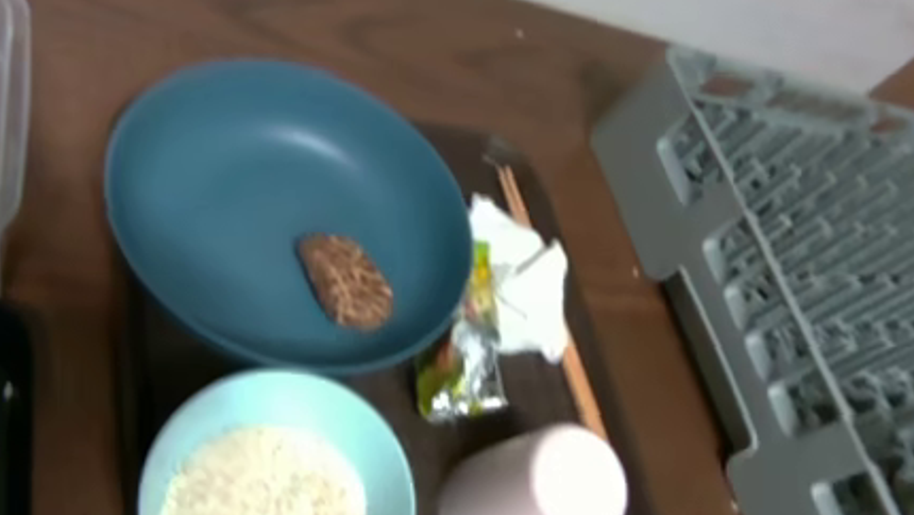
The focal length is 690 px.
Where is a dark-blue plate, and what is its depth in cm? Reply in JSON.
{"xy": [260, 158], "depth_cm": 42.2}
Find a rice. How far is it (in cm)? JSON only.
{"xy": [264, 501], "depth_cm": 32.5}
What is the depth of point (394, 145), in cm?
44.0
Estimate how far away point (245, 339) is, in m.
0.366
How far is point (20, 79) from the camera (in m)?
0.276
